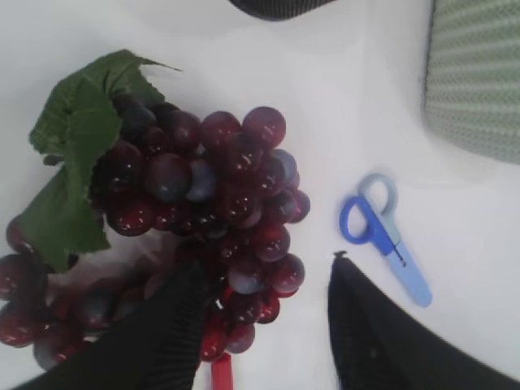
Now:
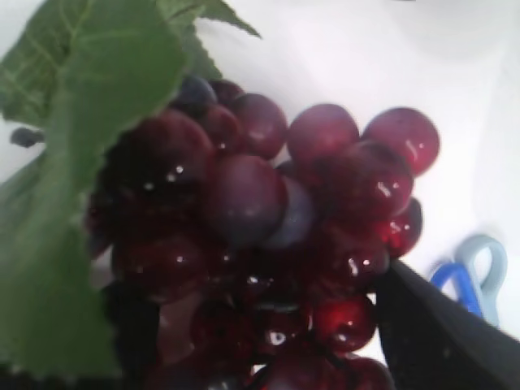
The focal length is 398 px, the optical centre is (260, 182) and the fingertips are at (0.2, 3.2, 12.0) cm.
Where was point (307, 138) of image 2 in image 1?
[208, 134]
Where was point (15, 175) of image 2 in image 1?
[51, 180]
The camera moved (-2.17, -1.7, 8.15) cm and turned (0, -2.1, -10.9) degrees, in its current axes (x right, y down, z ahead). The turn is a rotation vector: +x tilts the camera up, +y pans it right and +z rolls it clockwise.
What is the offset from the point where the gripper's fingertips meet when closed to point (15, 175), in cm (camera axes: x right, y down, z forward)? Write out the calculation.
Match in image 1: (51, 180)
Lens distortion: small
With the camera's turn undone = (51, 180) rotated by (0, 2.1, 10.9) degrees = (73, 143)
Shift in x = 73 - 15 = 58 px
Pixels from centre = 73 - 260 = -187 px
Depth = (focal length * move right - pixels from centre * move ahead) / shift = (398 * (-2.17) - (-187) * 8.15) / 58 = (-863.66 - (-1524.05)) / 58 = 660.39 / 58 = 11.4 cm
Right of the camera = (x - centre x) * depth / focal length = (15 - 260) * 11.4 / 398 = -7.0 cm
Down from the camera = (y - centre y) * depth / focal length = (175 - 182) * 11.4 / 398 = -0.2 cm
From the fingertips = (right, down, depth) - fingertips = (-7.0, -0.2, 11.4) - (0.2, 3.2, 12.0) = (-7.2, -3.4, -0.6) cm
Would the fingertips close on that exact spot? no
